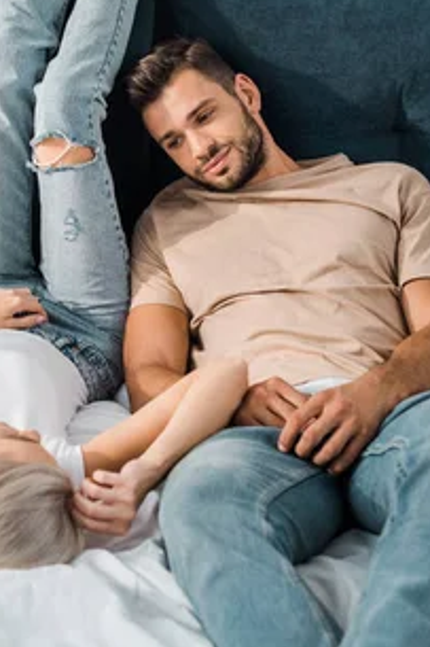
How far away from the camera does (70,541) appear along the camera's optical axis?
175cm

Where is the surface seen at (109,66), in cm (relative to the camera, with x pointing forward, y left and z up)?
(238, 17, 42)

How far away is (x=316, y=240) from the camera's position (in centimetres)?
227

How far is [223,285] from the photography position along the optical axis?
2.28 metres

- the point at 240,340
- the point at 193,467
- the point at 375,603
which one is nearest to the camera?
the point at 375,603

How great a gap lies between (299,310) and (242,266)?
0.13 m

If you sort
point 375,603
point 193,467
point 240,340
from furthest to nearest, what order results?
point 240,340 > point 193,467 > point 375,603

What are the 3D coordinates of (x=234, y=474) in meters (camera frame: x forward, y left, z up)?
(1.84, -0.02, -0.18)

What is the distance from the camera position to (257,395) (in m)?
2.05

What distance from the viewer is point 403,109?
246 cm

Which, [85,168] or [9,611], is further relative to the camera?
[85,168]

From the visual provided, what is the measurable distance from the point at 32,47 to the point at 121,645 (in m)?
1.16

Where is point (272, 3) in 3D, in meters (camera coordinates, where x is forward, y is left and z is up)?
(2.44, -0.10, 0.53)

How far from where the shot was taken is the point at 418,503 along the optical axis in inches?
68.3

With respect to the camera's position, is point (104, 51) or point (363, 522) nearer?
point (363, 522)

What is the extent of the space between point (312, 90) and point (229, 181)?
0.25m

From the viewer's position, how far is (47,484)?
68.3 inches

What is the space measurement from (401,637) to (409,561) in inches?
5.2

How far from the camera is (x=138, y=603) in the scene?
1681 mm

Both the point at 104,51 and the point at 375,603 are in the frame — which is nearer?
the point at 375,603

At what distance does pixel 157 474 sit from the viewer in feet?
6.34

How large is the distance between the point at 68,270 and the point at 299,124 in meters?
0.47

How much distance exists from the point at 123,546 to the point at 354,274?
61cm
